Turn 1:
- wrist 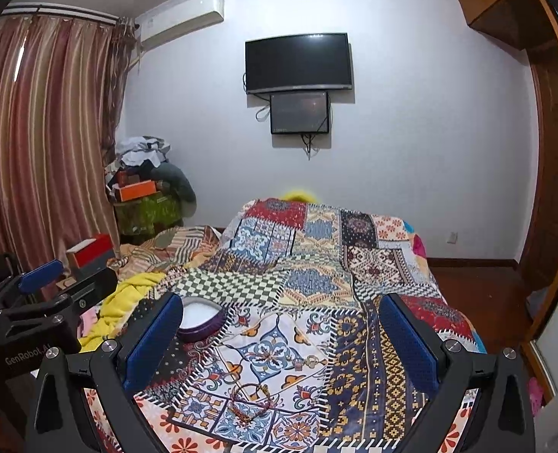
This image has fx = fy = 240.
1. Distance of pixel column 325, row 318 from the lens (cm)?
40.1 cm.
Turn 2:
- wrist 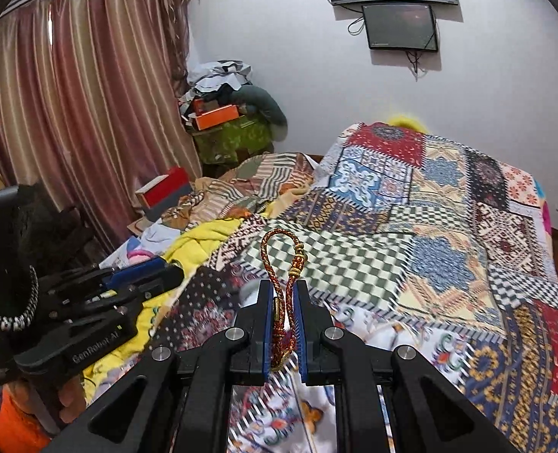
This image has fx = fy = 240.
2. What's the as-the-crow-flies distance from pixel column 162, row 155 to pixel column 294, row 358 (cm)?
175.7 cm.
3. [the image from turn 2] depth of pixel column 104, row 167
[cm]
126.2 cm.
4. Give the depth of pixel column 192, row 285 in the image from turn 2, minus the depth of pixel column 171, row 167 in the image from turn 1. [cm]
-126.7 cm.
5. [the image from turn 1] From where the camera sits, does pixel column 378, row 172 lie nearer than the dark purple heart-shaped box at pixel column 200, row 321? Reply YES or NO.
NO.
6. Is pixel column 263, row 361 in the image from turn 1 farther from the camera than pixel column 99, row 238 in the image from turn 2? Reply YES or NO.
NO.
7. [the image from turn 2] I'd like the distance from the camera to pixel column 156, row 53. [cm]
129.3 cm.
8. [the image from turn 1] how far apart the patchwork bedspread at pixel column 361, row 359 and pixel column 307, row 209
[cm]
76.4 cm.
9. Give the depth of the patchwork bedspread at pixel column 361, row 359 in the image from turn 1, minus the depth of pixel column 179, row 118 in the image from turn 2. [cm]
-129.3 cm.
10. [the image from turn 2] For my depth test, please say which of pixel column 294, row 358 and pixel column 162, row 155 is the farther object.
Pixel column 162, row 155.
